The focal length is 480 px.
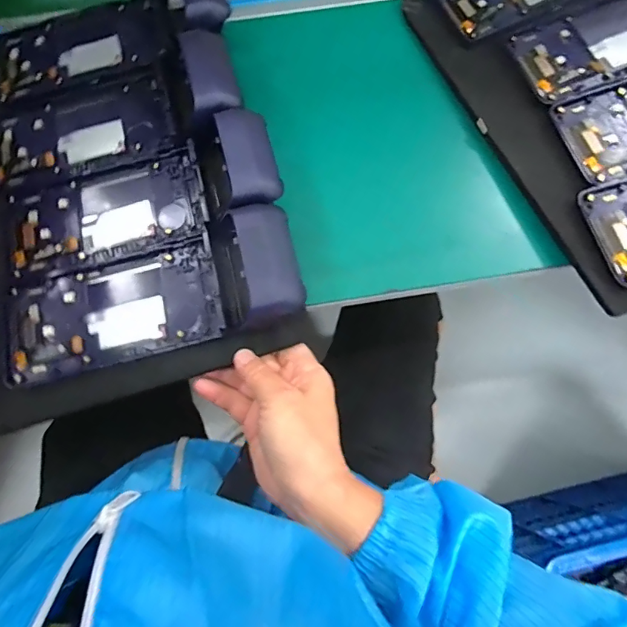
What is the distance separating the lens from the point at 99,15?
425 millimetres

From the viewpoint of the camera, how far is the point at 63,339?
35.3 cm

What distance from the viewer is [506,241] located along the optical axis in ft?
1.269

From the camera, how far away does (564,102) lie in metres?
0.385

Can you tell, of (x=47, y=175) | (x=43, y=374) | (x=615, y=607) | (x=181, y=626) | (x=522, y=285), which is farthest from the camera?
(x=522, y=285)

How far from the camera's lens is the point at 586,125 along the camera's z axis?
1.247 feet

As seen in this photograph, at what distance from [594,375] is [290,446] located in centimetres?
114.7

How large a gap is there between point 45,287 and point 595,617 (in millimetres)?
410

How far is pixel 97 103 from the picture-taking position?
16.05 inches

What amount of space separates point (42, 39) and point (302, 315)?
0.364 m

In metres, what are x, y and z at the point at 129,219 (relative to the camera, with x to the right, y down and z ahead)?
(-0.147, -0.076, 0.373)

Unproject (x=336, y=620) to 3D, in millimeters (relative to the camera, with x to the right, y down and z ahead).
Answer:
(9, 121, 203)

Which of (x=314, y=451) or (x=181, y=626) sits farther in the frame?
(x=314, y=451)

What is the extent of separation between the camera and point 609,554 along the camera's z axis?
676mm

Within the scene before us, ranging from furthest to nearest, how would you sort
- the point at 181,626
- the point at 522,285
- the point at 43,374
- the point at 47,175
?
1. the point at 522,285
2. the point at 47,175
3. the point at 43,374
4. the point at 181,626

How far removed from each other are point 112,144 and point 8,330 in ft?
0.559

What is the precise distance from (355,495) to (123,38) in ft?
1.428

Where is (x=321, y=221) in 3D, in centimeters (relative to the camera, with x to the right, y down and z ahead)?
(0.6, -7.9, 39.9)

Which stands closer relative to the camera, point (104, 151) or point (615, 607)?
point (615, 607)

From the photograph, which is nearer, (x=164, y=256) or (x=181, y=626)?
(x=181, y=626)

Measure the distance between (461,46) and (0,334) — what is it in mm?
455

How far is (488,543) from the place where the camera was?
278mm

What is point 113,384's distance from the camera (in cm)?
35.1
